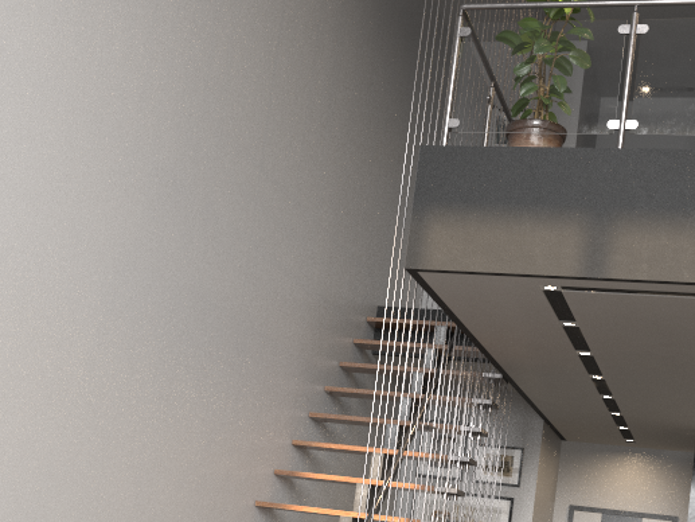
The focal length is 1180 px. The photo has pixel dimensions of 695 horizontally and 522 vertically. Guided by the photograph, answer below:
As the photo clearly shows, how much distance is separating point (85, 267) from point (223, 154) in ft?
4.93

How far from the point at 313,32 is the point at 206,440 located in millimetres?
2762

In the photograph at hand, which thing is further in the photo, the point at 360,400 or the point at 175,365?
the point at 360,400

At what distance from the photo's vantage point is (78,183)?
5096 millimetres

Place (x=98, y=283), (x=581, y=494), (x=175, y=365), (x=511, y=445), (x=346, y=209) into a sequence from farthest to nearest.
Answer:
(x=581, y=494) → (x=511, y=445) → (x=346, y=209) → (x=175, y=365) → (x=98, y=283)

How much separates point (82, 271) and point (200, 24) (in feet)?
5.37

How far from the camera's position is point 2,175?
4587 mm

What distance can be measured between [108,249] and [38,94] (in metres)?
0.80

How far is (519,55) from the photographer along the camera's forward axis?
5.80m

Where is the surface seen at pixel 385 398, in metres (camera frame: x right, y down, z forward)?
(0.26, 0.95, 8.10)

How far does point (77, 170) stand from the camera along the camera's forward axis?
16.7 ft

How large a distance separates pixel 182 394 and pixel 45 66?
1901 millimetres

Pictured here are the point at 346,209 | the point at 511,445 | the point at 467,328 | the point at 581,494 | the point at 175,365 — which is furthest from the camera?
the point at 581,494

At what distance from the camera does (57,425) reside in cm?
495

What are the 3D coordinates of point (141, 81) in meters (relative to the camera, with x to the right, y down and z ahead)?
(-0.94, -0.80, 5.60)

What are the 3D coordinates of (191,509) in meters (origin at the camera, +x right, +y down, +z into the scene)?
(-0.84, 1.32, 6.18)

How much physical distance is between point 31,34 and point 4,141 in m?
0.46

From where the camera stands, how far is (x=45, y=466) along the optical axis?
4.86 meters

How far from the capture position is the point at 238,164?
664cm

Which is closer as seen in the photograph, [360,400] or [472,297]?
[472,297]

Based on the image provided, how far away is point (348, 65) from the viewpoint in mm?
8305

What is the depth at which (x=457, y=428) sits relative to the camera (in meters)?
7.18

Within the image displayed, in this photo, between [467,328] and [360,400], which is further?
[360,400]
